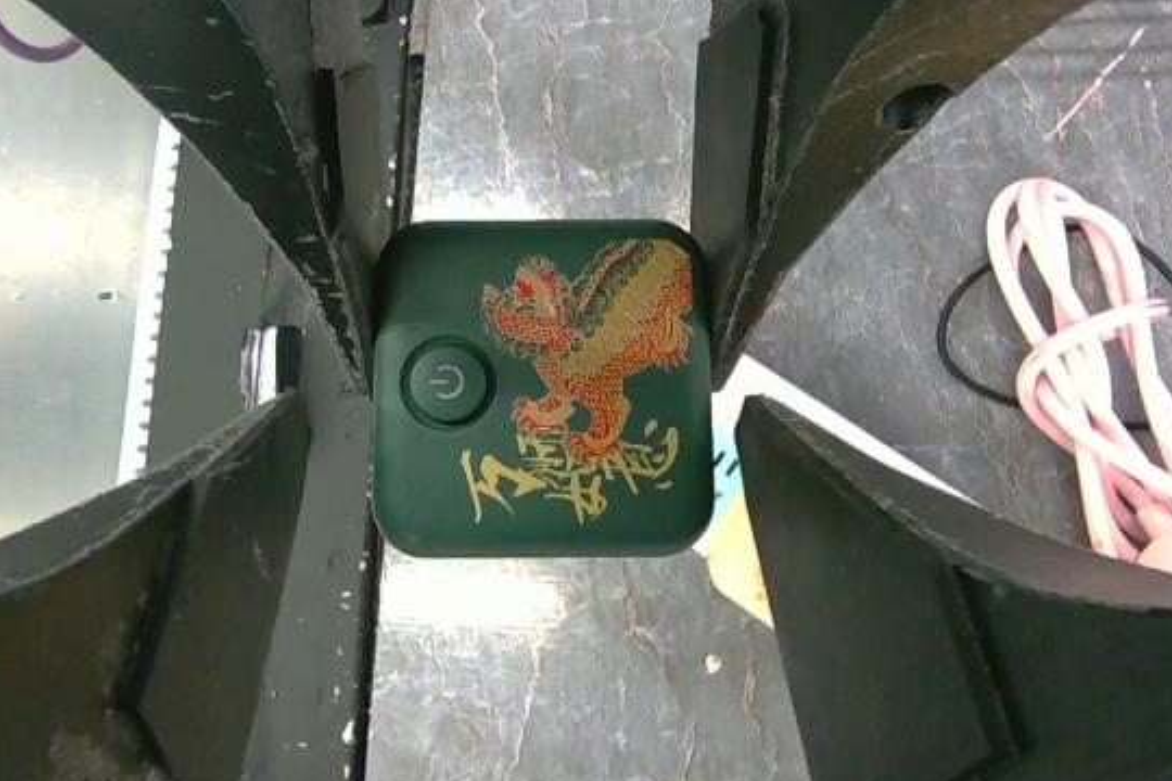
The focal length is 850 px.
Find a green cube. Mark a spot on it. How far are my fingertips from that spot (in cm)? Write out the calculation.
Where the fingertips would meet: at (521, 426), depth: about 14.9 cm
Green cube: at (543, 372), depth: about 13.9 cm
Ahead = object depth - fingertip depth = 13.9 - 14.9 = -1.0 cm
Right of the fingertips: about 0.4 cm
Down from the fingertips: about -1.0 cm
Total distance = sqrt(ahead^2 + right^2 + down^2) = sqrt((-1.0)^2 + 0.4^2 + (-1.0)^2) = 1.5 cm
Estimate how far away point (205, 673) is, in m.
0.106
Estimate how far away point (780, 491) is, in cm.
12.7
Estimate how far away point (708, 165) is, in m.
0.142
